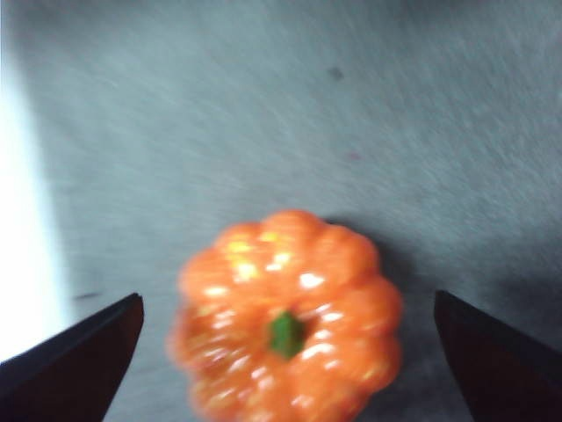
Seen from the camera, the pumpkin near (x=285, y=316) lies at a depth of 5.0 inches.
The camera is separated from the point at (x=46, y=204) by 7.9 inches.
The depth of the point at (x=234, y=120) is 7.7 inches.
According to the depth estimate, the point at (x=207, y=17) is 8.2 inches from the camera.
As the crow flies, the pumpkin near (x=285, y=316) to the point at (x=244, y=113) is 4.3 inches.
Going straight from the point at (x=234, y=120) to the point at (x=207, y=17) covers 2.3 inches.
